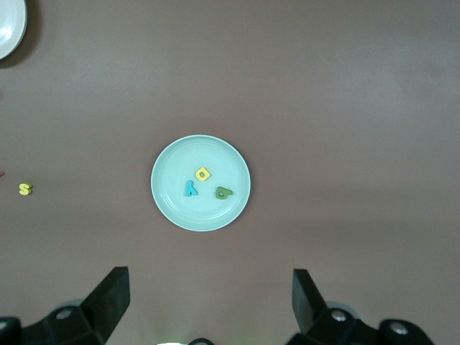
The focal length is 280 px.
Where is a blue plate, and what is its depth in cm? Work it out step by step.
Position in the image: (198, 201)
Edge pixels: (151, 183), (250, 183)
Apparent size = 250 - 151 = 99 px
Actual size: about 19.9 cm
Depth = focal length * actual size / apparent size = 280 * 19.9 / 99 = 56.3 cm
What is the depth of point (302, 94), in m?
0.54
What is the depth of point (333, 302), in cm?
62.5
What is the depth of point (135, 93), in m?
0.55
